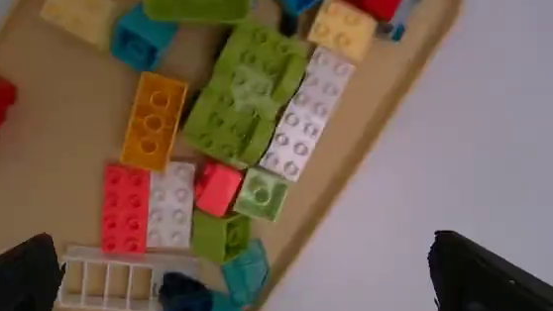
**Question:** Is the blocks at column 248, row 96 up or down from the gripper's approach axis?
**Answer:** down

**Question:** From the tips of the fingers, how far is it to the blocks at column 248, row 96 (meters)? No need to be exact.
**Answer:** 0.17 meters

